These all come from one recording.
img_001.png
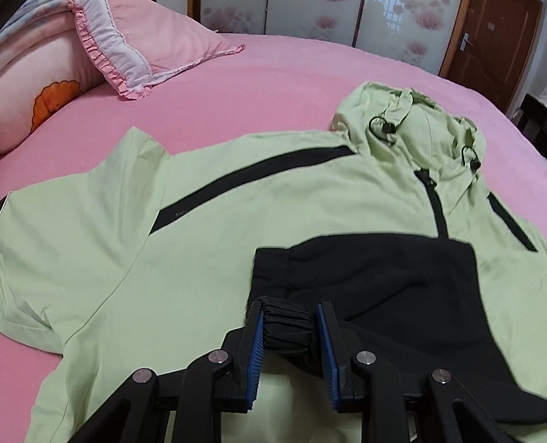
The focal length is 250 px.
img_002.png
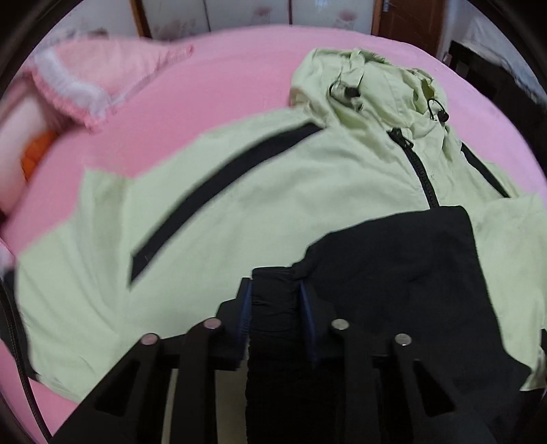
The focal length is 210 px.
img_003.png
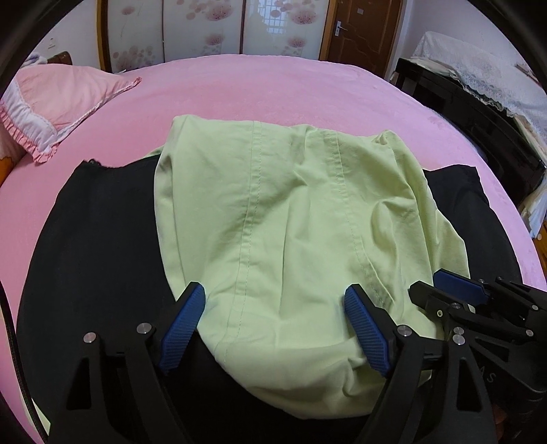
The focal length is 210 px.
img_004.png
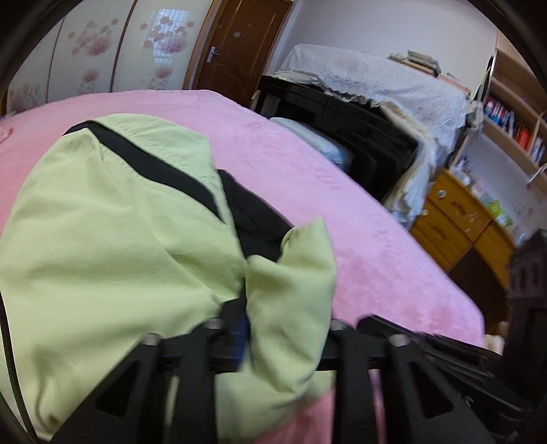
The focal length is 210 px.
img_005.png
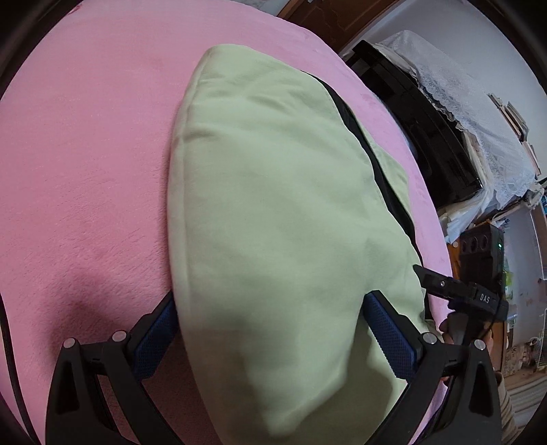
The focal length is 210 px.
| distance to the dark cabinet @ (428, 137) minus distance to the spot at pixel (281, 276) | 79cm. |
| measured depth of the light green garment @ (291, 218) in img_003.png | 14cm. |
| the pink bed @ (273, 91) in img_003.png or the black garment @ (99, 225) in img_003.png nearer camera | The black garment. |
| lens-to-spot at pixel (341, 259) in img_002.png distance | 12cm. |
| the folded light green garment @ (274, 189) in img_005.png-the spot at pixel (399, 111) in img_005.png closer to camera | The folded light green garment @ (274, 189) in img_005.png. |
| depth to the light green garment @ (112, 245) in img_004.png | 10cm. |
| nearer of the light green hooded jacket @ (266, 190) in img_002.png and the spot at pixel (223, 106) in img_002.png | The light green hooded jacket @ (266, 190) in img_002.png. |
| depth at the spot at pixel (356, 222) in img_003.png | 14cm. |
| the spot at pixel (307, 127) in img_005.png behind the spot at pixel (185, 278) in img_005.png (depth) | 5cm. |
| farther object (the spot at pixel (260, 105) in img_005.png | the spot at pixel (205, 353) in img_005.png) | The spot at pixel (260, 105) in img_005.png. |
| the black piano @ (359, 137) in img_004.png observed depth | 101cm. |
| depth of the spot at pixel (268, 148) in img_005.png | 10cm. |
